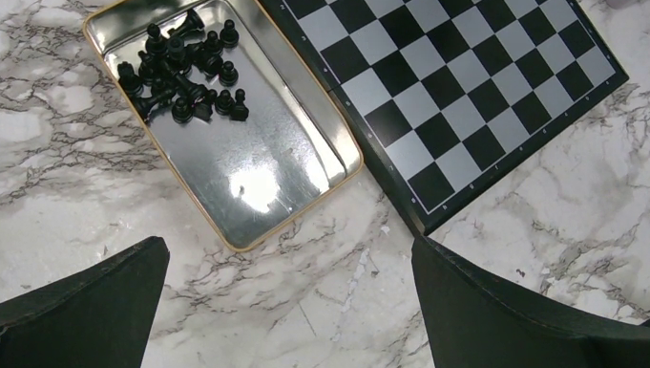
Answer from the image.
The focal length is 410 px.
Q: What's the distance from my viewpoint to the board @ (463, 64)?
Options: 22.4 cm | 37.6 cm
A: 37.6 cm
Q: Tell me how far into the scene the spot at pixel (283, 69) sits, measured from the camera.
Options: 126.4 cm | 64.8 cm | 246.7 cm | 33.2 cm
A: 33.2 cm
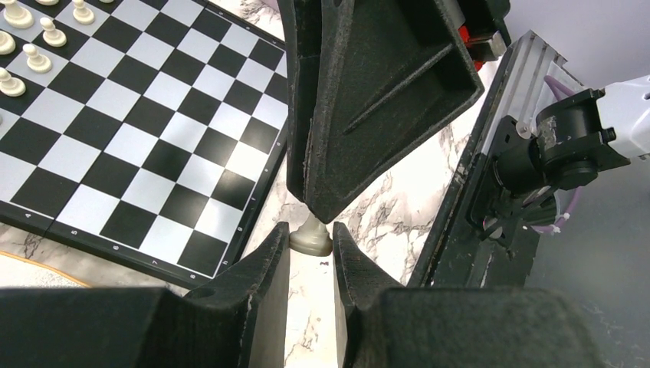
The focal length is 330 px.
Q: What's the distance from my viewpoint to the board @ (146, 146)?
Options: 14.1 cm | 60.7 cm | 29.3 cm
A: 29.3 cm
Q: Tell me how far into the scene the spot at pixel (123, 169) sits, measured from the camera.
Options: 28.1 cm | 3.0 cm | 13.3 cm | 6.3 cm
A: 28.1 cm
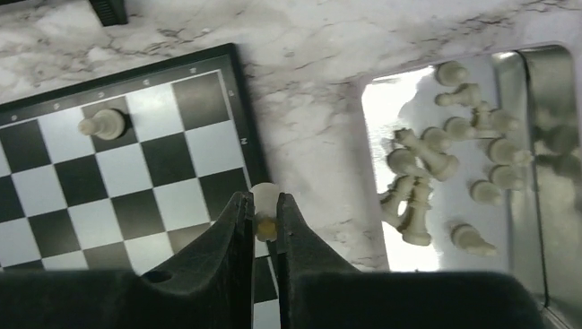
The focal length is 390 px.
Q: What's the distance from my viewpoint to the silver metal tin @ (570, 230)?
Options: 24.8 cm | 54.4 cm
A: 24.8 cm
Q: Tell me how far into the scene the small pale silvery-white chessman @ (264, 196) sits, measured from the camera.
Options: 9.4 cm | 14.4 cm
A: 14.4 cm
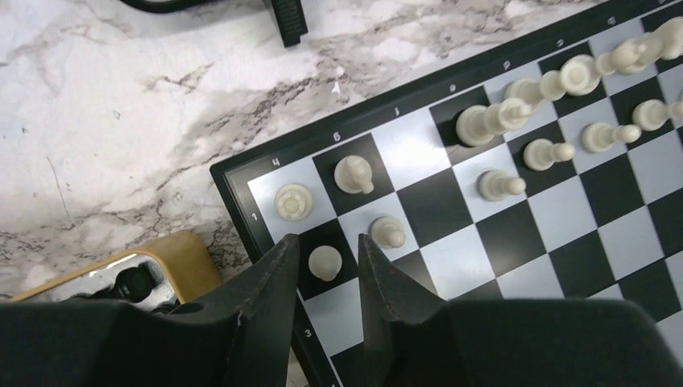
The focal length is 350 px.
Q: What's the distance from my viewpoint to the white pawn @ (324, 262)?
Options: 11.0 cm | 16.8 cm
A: 16.8 cm
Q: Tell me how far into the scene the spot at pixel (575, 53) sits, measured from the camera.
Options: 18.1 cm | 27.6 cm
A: 18.1 cm
